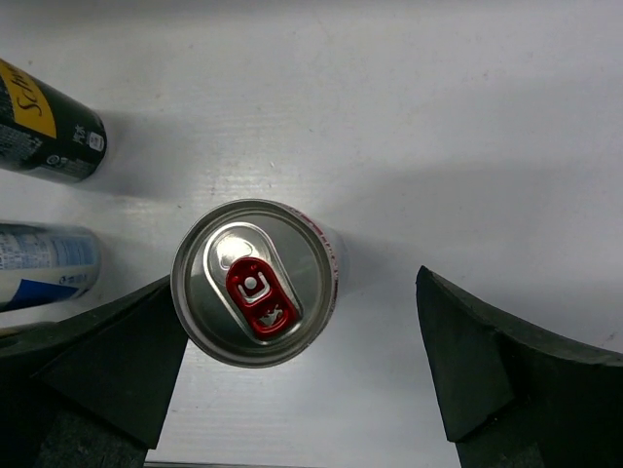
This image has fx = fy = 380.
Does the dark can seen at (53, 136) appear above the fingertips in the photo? yes
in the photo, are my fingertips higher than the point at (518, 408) yes
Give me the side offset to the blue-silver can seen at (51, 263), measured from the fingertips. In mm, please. 149 mm to the left
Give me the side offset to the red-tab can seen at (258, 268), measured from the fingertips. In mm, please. 13 mm to the left
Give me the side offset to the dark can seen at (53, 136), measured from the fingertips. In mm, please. 147 mm to the left
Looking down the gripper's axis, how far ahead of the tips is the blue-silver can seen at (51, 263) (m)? 0.042 m
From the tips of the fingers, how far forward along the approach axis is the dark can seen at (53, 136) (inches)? 3.8 in
